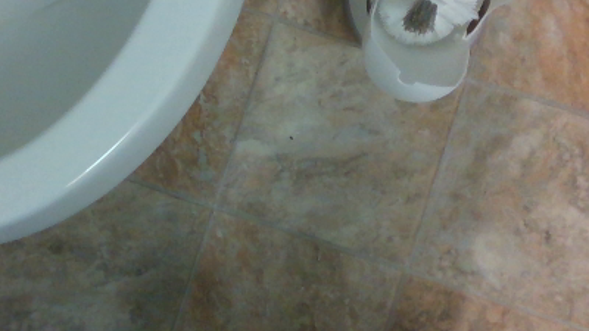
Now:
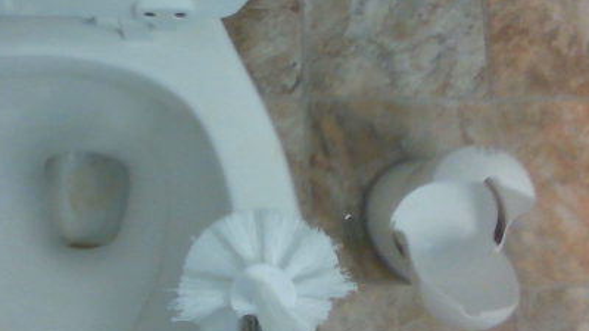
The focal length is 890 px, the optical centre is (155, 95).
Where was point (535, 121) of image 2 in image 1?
out of view
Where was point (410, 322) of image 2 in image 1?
[354, 84]
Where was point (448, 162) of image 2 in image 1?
out of view
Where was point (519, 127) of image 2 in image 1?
out of view
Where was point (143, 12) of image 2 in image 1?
out of view
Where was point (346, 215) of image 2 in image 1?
out of view
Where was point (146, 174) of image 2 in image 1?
out of view
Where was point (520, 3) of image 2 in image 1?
out of view
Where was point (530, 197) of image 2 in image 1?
out of view
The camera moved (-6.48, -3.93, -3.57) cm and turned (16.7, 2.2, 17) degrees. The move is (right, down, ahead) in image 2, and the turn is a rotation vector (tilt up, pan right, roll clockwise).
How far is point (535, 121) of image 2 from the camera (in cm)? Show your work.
In image 1: out of view, so can't triangulate
Depth by eye ≈ 94.3 cm
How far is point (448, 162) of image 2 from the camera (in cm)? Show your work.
In image 1: out of view, so can't triangulate
Depth by eye ≈ 77.1 cm
